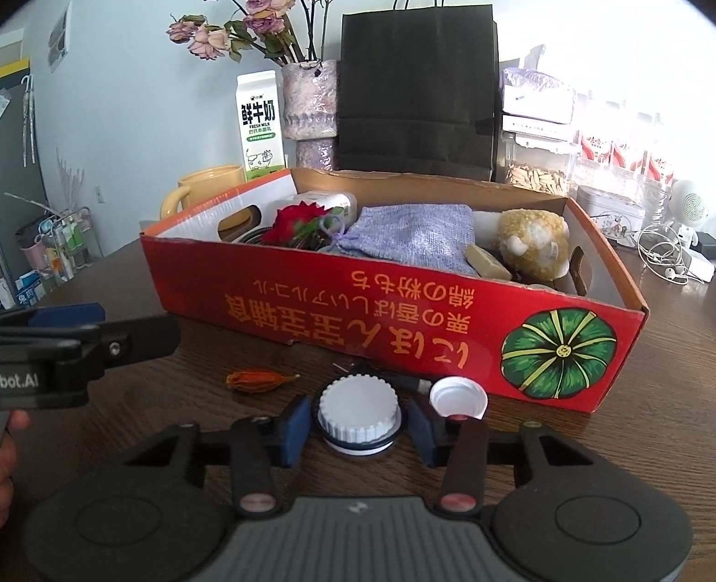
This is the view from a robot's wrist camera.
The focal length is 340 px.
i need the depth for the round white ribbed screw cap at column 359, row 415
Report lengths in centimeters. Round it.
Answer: approximately 13cm
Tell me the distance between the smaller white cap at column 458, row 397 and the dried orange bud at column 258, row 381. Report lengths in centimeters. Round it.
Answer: approximately 11cm
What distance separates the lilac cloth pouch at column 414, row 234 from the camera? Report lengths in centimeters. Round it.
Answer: approximately 22cm
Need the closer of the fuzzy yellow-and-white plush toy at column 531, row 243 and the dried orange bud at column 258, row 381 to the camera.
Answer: the dried orange bud
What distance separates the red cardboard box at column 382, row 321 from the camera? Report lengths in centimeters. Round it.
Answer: approximately 17cm
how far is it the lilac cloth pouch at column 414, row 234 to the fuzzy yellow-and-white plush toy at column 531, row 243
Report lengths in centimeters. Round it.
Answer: approximately 9cm
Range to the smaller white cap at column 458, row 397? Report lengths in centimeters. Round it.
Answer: approximately 16cm
